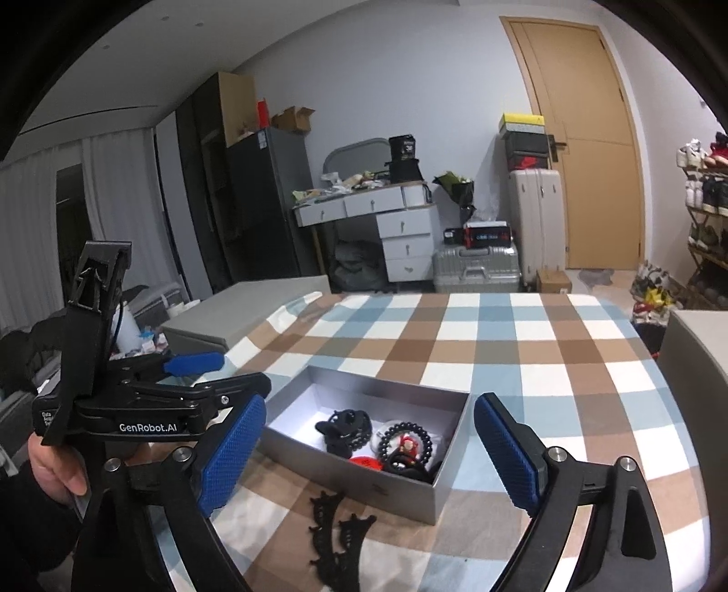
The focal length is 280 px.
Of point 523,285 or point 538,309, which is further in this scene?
point 523,285

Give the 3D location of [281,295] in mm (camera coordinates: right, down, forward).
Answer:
(-220, -52, 665)

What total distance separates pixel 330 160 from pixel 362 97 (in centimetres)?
61.6

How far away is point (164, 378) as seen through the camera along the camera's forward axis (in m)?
0.19

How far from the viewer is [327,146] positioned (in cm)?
203.0

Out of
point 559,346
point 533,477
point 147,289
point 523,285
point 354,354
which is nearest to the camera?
point 533,477

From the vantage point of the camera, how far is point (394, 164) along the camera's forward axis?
158.9 cm

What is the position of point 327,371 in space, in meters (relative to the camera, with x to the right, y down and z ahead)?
(-0.047, 0.058, 0.293)

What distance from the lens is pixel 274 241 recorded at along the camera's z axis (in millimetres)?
2044

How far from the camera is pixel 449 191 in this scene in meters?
1.70

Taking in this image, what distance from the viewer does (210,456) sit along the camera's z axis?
67 mm

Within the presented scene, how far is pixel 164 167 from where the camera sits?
216.6cm

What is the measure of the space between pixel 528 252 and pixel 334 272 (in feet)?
4.56

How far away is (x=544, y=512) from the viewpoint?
0.151 feet

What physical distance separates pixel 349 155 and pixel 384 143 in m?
0.31

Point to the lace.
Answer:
(325, 539)

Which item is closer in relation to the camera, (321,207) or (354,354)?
(354,354)

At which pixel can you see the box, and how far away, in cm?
[448,456], 16.7 cm

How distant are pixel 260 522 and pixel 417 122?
7.480ft
